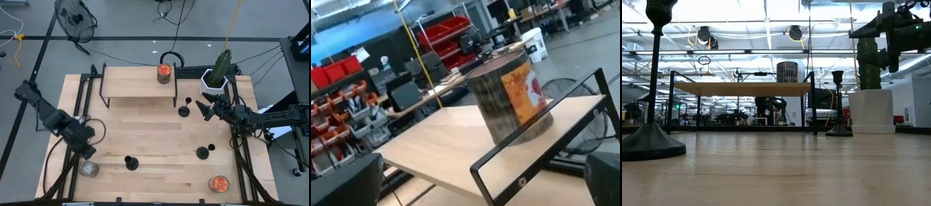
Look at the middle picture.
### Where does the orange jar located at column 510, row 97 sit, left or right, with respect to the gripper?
right

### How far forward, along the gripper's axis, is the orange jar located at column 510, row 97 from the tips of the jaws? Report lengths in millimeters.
190 millimeters

